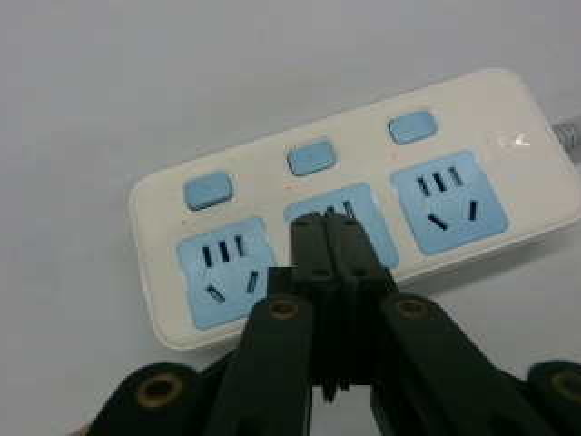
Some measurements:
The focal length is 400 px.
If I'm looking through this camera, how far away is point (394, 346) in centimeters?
Roughly 6.6cm.
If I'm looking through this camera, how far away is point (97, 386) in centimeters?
Roughly 16.2cm.
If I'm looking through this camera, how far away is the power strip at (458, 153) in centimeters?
Roughly 15.0cm.
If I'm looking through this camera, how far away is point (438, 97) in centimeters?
Roughly 15.9cm.
